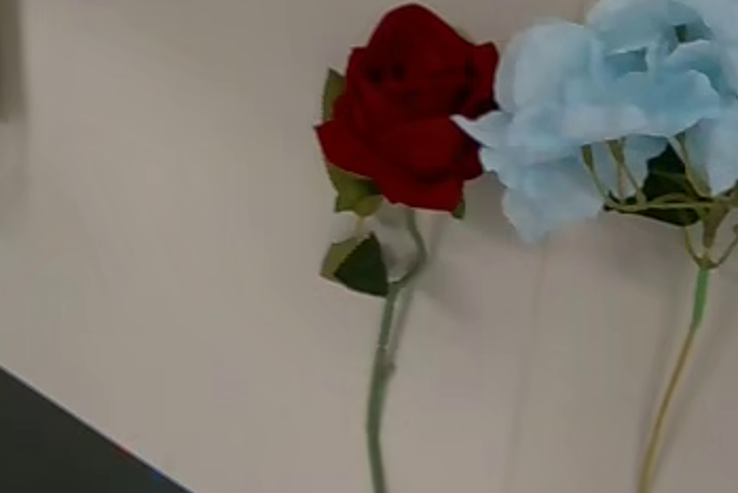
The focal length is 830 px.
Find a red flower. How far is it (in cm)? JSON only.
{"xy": [396, 108], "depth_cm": 33.5}
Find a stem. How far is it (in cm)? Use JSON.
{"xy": [648, 470], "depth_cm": 38.4}
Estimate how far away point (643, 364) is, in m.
0.374
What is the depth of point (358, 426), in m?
0.486
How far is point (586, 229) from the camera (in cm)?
37.5
